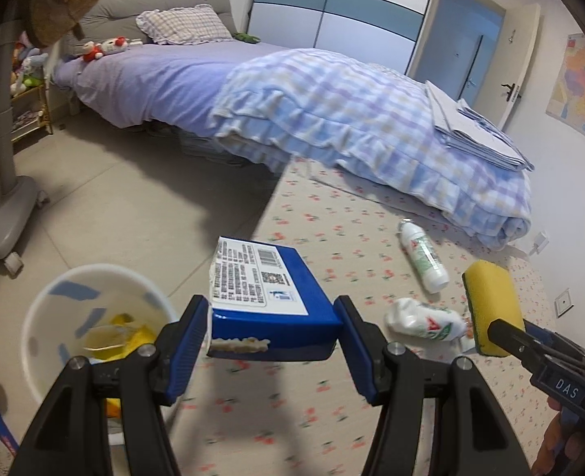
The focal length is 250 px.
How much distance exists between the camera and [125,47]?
0.70 m

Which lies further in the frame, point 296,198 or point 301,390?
point 296,198

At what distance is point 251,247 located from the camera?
14.9 cm

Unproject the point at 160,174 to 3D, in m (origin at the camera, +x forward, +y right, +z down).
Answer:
(0.784, -0.468, -0.230)

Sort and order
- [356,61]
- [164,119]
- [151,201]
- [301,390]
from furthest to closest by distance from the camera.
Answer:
[151,201] → [164,119] → [356,61] → [301,390]

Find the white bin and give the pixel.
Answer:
(36,307)

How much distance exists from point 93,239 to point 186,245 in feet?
0.93

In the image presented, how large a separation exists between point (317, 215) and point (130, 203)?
631mm

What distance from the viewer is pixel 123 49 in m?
0.69

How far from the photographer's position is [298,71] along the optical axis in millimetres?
403

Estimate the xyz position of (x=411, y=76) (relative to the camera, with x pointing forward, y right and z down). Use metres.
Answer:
(1.839, 1.172, -1.518)

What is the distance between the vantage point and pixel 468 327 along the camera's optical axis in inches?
10.48

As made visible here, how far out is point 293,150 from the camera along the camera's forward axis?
0.44 metres

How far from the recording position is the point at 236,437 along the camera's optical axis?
145 millimetres

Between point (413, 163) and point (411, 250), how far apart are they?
0.482ft

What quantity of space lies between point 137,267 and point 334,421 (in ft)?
1.85

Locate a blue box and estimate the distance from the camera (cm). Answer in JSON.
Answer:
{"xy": [276, 303], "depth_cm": 10.9}

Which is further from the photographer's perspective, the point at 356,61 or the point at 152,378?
the point at 356,61

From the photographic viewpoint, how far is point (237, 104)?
0.43 metres
